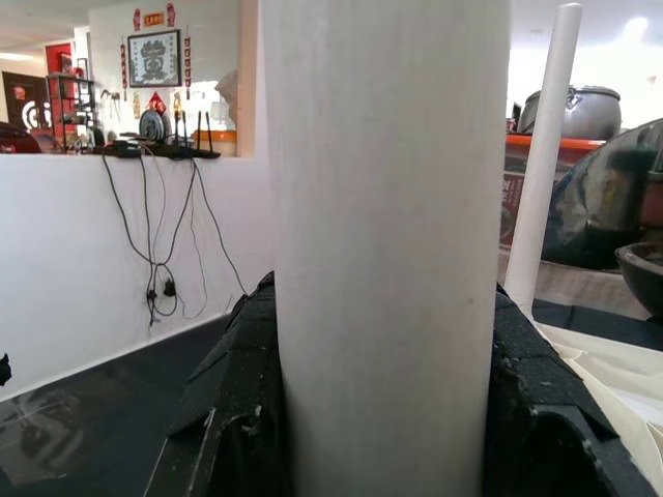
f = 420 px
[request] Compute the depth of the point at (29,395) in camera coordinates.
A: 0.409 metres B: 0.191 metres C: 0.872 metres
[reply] A
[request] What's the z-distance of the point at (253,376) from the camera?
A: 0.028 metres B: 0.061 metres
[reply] B
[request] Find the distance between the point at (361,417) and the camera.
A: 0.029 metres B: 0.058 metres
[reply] B
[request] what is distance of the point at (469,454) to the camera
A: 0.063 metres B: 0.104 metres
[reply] A
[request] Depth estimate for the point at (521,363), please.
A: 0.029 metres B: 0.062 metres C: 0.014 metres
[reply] B
